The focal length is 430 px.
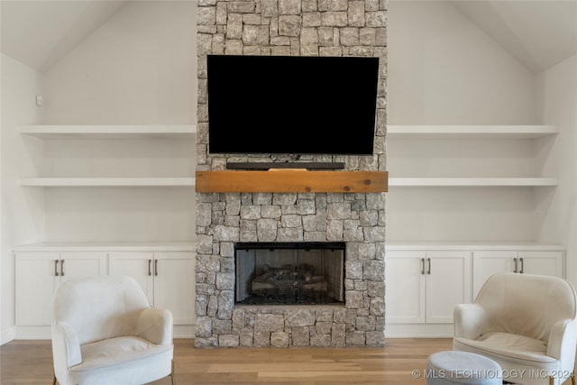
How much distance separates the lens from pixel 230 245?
12.9ft

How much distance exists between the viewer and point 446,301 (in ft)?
13.6

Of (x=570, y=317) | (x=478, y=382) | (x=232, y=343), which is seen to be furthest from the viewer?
(x=232, y=343)

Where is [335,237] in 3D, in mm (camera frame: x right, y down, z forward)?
(433, 412, 3949)

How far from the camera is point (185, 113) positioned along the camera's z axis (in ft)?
15.2

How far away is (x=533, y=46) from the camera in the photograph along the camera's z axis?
4.30 m

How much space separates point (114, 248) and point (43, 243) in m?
0.84

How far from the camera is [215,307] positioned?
392 cm

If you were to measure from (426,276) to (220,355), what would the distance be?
80.4 inches

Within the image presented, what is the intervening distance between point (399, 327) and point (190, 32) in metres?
3.74

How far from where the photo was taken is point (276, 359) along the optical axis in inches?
142

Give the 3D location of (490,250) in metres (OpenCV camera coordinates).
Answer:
(1.95, 0.56, 4.16)

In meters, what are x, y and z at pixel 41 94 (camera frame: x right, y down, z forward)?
(-2.62, -1.04, 4.57)

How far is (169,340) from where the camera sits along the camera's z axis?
280cm

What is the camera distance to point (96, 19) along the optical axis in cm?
444

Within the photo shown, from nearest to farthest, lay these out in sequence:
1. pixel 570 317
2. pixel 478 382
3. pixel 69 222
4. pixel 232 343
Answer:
pixel 478 382, pixel 570 317, pixel 232 343, pixel 69 222

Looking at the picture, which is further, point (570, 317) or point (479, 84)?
point (479, 84)

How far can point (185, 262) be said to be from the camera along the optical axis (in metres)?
4.09

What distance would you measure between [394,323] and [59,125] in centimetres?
384

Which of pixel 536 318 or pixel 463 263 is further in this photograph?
pixel 463 263

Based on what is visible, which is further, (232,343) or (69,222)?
(69,222)

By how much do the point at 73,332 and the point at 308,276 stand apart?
2207 millimetres

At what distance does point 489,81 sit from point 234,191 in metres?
3.04
